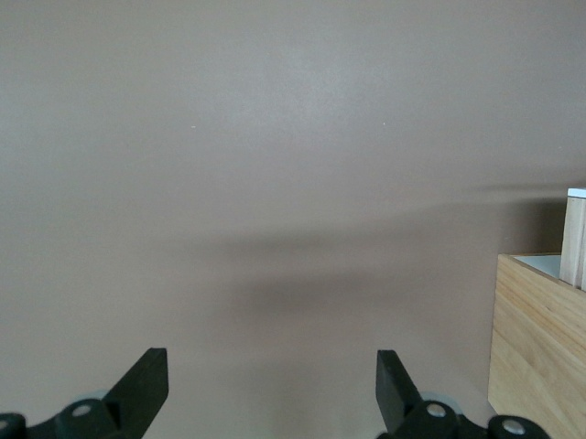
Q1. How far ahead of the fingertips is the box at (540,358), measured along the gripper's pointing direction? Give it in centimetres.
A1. 26.9 cm.

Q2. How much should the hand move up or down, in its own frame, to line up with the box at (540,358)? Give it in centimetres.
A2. 13.2 cm down.

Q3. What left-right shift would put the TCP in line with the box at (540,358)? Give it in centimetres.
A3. 31.9 cm to the right.

